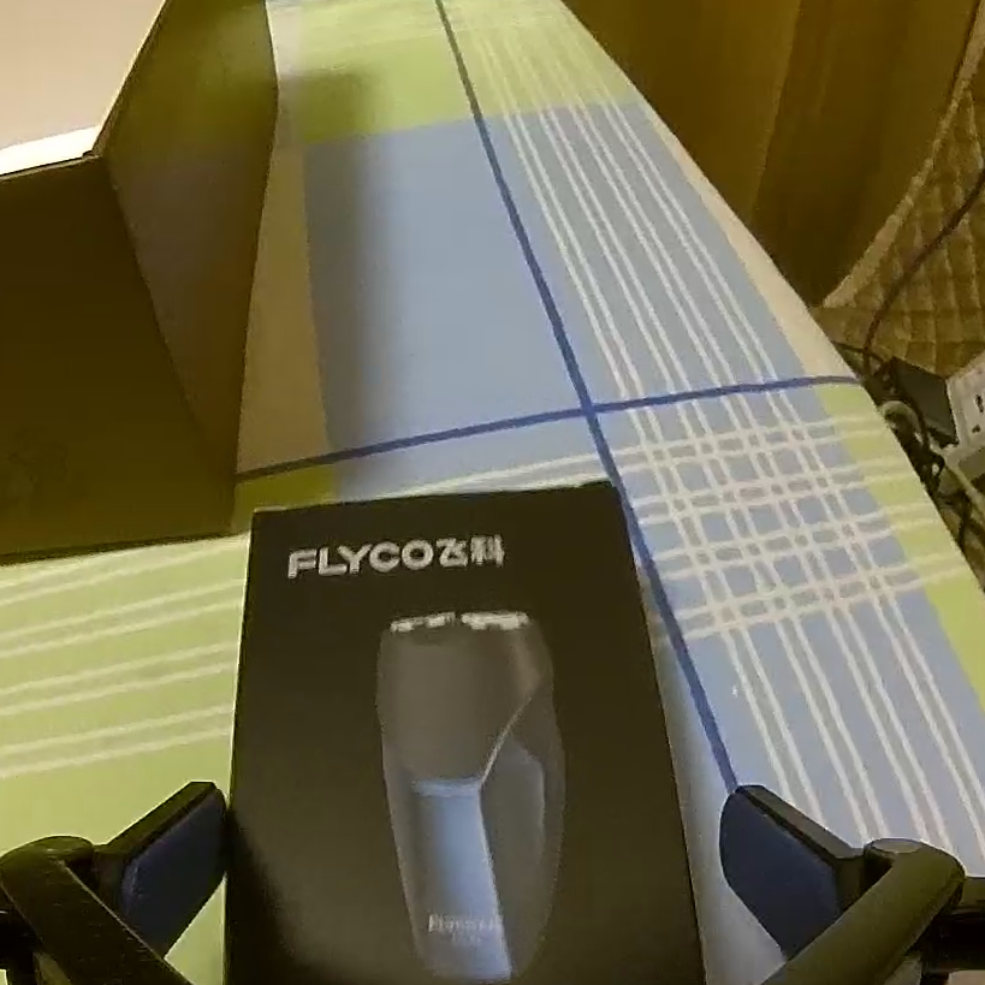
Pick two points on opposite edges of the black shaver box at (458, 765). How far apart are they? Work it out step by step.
True size ≈ 7.0 cm
Opposite edges: (232, 768), (671, 763)
Size in the image = √((671 - 232)² + (768 - 763)²) = 439 px
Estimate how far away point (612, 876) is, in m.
0.129
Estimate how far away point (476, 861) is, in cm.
12.6
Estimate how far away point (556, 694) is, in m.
0.145
